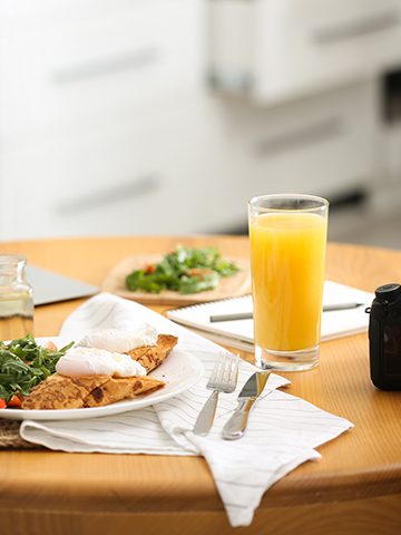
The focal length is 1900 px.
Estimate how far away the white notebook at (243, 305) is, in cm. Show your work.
Edges: (182, 325), (371, 292)
Real size ~ 18.5 cm
Size in the image = sqrt((371 - 182)**2 + (325 - 292)**2) = 192 px
Distance from the camera = focal length * real size / size in the image = 1900 * 18.5 / 192 = 183.1 cm
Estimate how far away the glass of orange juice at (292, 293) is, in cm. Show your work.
Edges: (288, 193), (288, 372)
Real size ~ 16.0 cm
Size in the image = 372 - 193 = 179 px
Distance from the camera = focal length * real size / size in the image = 1900 * 16.0 / 179 = 169.8 cm
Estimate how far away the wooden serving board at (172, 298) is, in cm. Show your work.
Edges: (102, 280), (251, 284)
Real size ~ 15.3 cm
Size in the image = sqrt((251 - 102)**2 + (284 - 280)**2) = 149 px
Distance from the camera = focal length * real size / size in the image = 1900 * 15.3 / 149 = 195.1 cm
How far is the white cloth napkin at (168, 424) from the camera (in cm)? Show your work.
Edges: (69, 314), (350, 429)
Real size ~ 24.9 cm
Size in the image = sqrt((350 - 69)**2 + (429 - 314)**2) = 304 px
Distance from the camera = focal length * real size / size in the image = 1900 * 24.9 / 304 = 155.6 cm
